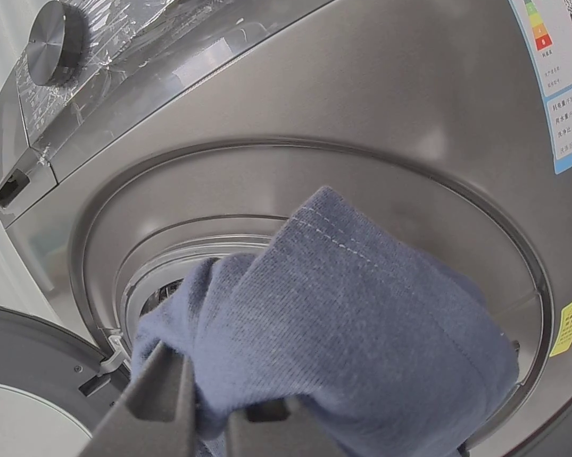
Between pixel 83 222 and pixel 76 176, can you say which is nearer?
pixel 76 176

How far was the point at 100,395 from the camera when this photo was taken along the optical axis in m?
0.267

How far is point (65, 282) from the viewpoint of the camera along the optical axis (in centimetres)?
26.2

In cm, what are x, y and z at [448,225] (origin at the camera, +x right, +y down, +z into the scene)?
(8.7, 0.1, 14.6)

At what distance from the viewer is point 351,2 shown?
9.5 cm

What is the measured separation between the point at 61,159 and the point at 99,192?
1.78 inches

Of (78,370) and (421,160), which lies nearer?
(421,160)

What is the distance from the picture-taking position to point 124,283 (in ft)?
0.771

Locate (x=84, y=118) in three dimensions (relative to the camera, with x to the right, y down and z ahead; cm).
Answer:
(-13.4, -7.1, 14.1)

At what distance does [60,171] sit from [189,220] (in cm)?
12.1

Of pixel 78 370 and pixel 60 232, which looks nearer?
pixel 60 232

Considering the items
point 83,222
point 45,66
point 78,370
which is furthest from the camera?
point 78,370

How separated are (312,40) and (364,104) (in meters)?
0.037

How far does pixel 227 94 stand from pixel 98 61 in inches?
3.30

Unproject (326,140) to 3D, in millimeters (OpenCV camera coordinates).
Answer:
(21, -42, 131)

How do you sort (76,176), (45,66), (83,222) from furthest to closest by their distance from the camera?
(83,222) → (76,176) → (45,66)

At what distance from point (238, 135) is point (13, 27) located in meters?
1.174

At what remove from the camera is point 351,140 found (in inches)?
5.08

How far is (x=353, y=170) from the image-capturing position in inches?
5.50

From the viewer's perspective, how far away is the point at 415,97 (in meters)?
0.113

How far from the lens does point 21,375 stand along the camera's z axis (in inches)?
7.97

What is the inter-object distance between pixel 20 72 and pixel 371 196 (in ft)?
0.950

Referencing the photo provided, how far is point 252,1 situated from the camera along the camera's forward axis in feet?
0.320
